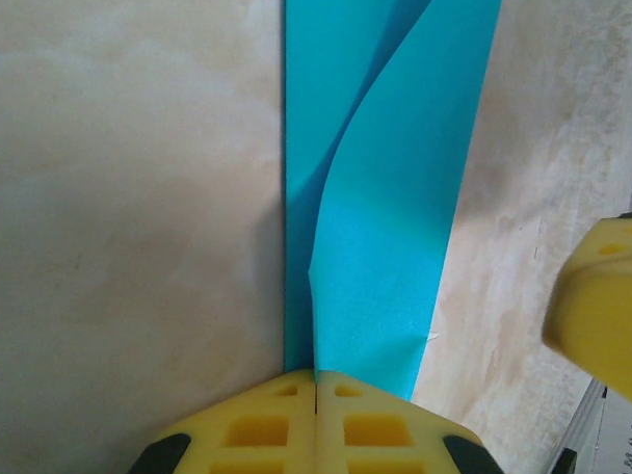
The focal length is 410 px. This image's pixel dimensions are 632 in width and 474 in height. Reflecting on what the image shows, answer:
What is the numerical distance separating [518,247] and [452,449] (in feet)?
0.508

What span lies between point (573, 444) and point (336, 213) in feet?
1.561

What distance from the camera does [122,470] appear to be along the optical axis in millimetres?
66

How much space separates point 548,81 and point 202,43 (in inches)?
7.00

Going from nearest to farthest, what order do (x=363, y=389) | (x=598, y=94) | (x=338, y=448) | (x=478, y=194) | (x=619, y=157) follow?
(x=338, y=448)
(x=363, y=389)
(x=478, y=194)
(x=598, y=94)
(x=619, y=157)

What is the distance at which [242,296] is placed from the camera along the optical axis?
78 mm

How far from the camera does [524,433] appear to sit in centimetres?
26.4

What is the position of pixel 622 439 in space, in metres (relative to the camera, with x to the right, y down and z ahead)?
(0.422, 0.279, 0.558)

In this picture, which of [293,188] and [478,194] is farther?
[478,194]

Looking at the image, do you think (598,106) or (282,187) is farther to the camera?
(598,106)

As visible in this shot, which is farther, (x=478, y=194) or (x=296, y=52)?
(x=478, y=194)

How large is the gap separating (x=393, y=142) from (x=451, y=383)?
0.351ft

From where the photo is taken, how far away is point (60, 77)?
5.1 cm

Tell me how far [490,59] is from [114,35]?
12.5 cm

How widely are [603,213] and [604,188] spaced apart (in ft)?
0.083

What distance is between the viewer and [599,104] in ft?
0.874

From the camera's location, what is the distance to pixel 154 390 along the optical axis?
0.068 m

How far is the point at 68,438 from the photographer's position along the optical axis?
0.059m

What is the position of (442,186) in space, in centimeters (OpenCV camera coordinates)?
(3.6, -1.4, 11.6)

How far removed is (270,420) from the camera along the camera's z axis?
71 millimetres

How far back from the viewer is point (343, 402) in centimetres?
7.4

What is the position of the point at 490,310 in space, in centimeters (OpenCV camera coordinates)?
(7.6, 3.2, 17.8)

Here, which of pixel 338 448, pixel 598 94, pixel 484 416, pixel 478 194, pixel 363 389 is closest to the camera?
pixel 338 448
